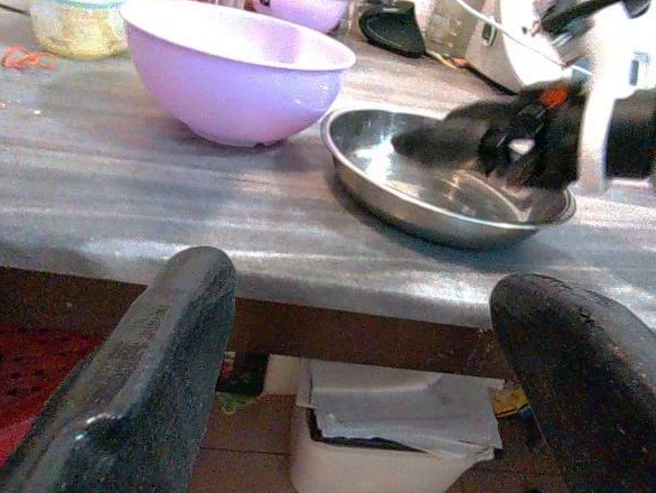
Relative to the camera, is point (x=615, y=208) farther off than point (x=534, y=263)?
Yep
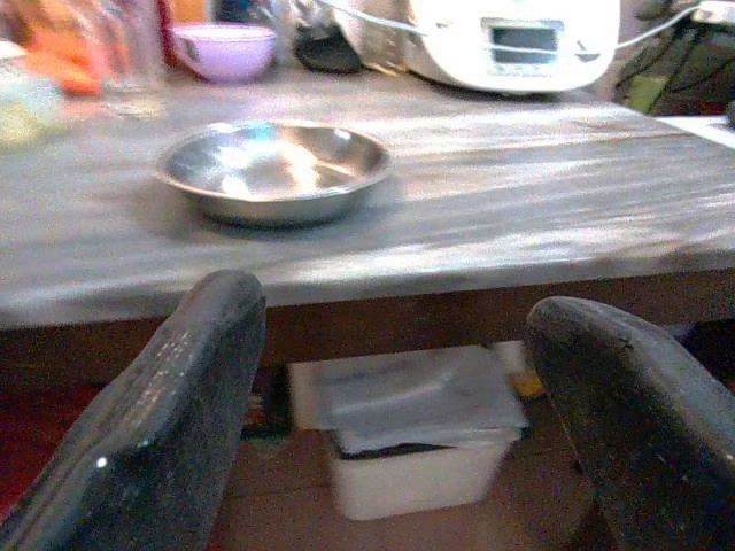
Relative to the camera, is the white bin @ (x=407, y=431) farther off than point (x=295, y=239)?
Yep
